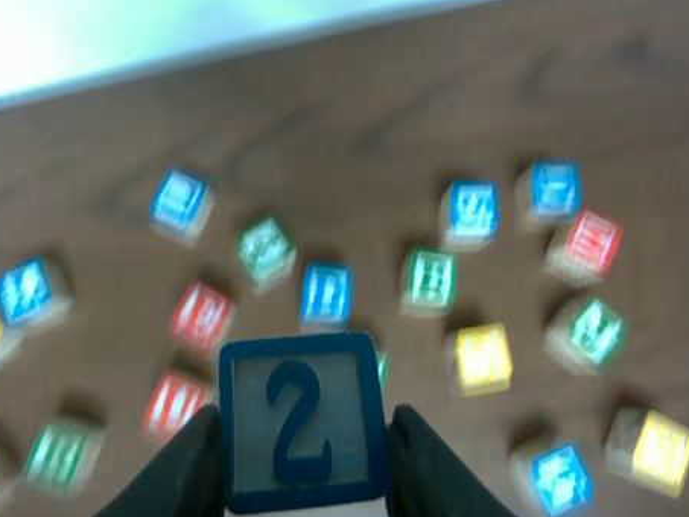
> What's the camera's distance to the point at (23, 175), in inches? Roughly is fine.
About 14 inches.
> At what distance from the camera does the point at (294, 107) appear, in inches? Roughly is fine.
It's roughly 15 inches from the lens.
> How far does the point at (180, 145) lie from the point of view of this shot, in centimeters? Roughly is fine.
The point at (180, 145) sits about 36 centimeters away.
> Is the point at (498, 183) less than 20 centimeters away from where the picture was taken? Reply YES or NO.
NO
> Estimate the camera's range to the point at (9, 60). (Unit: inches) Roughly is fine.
Approximately 13 inches.
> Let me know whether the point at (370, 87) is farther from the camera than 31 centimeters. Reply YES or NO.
YES
